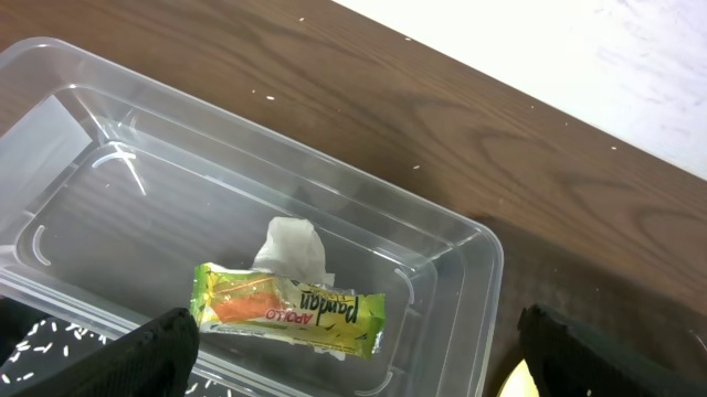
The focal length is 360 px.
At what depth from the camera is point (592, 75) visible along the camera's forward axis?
401mm

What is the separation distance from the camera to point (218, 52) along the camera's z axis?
1.230ft

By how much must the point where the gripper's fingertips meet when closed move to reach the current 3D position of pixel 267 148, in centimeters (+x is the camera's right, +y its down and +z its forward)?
(-5.8, -6.8, 14.3)

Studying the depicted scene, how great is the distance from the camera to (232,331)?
0.248m

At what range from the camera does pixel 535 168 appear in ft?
1.312

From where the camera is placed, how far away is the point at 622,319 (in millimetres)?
343

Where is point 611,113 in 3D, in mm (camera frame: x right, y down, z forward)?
(308, -105, 431)

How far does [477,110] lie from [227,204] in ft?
0.972

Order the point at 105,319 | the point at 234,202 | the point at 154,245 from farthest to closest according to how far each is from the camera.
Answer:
the point at 234,202 → the point at 154,245 → the point at 105,319

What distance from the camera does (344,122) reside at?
1.213ft

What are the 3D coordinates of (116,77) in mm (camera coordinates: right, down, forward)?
(-157, -80, 232)

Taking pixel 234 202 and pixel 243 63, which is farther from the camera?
pixel 243 63

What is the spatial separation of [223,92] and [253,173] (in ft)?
0.392

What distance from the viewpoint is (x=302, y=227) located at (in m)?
0.270

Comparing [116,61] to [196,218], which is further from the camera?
[116,61]

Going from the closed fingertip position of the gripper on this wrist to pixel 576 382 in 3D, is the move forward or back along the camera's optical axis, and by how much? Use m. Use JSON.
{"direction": "back", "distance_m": 0.021}

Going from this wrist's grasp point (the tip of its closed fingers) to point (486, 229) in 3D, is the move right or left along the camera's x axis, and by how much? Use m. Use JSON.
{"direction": "right", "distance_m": 0.084}

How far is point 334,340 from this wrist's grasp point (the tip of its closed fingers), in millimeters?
163

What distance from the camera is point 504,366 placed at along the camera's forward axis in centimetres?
30.0

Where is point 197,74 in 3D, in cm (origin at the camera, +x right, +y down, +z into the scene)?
(-16.1, -12.6, 35.9)

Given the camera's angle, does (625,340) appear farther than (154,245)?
Yes

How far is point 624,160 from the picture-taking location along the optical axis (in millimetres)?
438

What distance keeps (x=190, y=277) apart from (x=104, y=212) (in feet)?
0.287

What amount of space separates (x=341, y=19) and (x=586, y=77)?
0.293m

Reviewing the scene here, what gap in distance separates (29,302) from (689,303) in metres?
0.582

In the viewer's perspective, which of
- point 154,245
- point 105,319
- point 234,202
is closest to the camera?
point 105,319

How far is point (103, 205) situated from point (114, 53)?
0.167m
